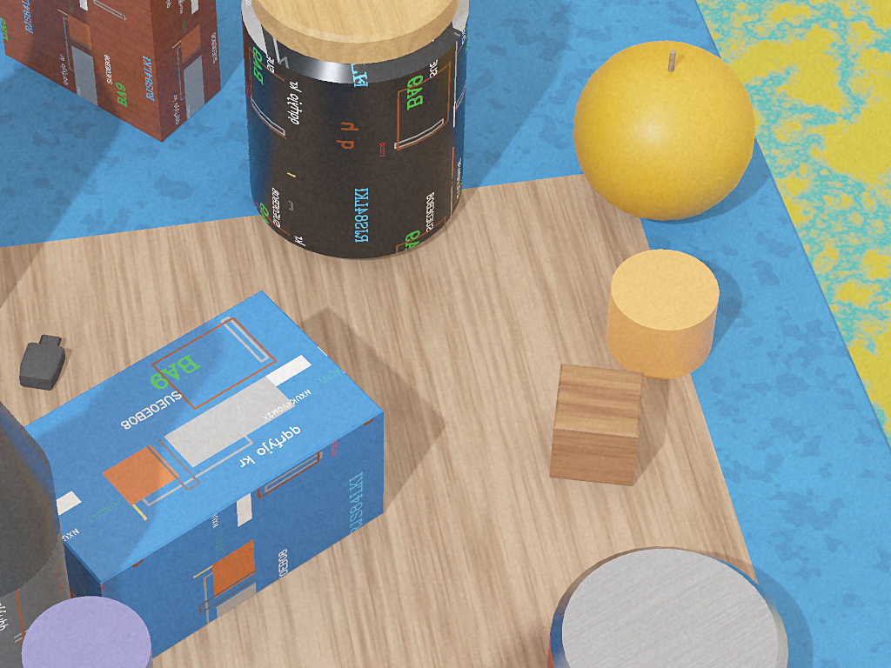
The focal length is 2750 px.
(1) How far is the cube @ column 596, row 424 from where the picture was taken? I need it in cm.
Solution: 104.2 cm
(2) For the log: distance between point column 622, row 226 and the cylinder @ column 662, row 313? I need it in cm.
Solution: 8.1 cm
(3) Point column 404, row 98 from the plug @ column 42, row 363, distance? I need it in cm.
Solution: 17.8 cm
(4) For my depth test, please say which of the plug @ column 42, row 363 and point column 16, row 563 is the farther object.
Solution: The plug @ column 42, row 363
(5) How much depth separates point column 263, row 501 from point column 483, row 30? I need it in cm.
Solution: 23.9 cm
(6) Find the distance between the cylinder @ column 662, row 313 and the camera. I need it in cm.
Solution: 108.2 cm
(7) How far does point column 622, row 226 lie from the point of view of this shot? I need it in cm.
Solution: 115.2 cm
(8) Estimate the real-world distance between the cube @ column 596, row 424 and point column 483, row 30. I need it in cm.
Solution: 25.5 cm
